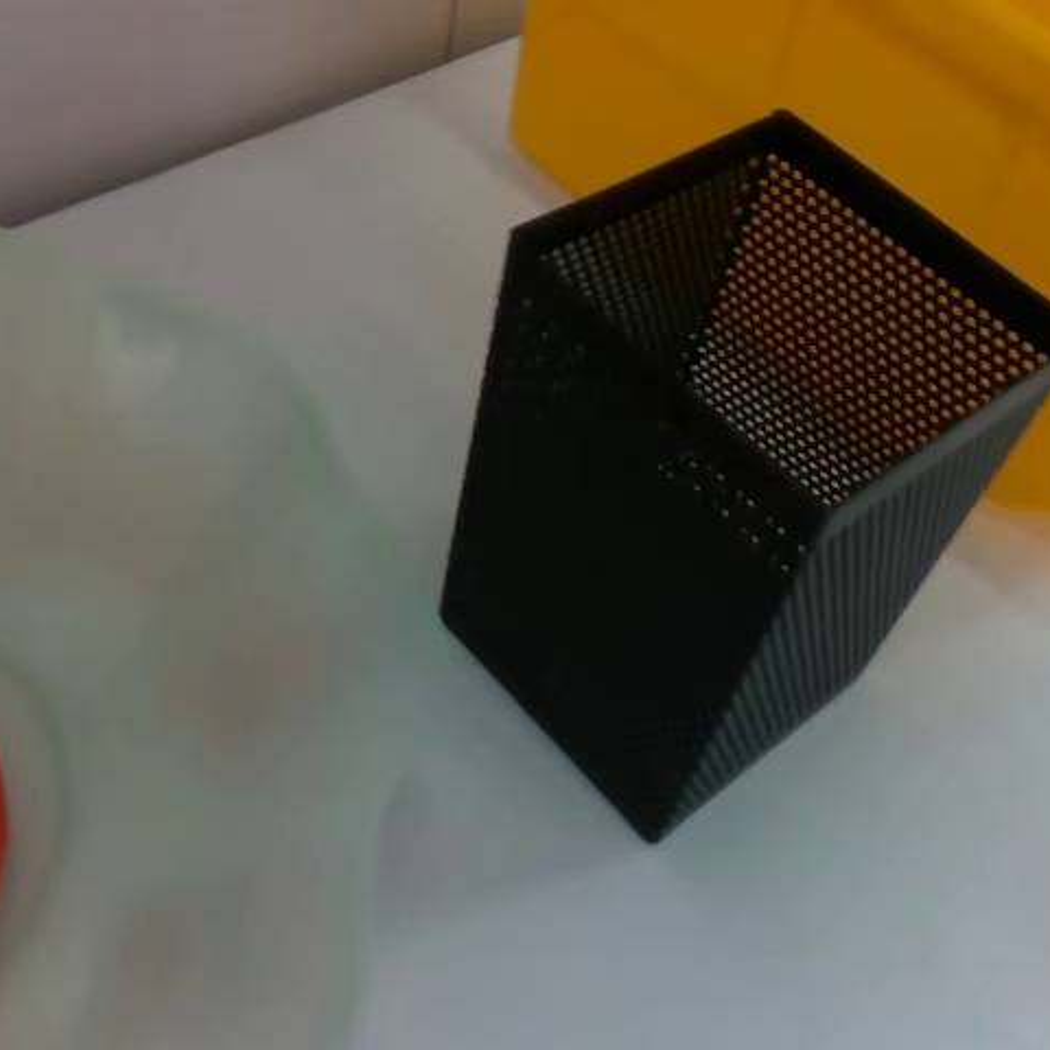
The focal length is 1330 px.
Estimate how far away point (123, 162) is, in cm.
37.9
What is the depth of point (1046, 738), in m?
0.309
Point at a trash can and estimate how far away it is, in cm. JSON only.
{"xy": [764, 381], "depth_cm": 28.6}
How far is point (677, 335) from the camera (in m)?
0.282
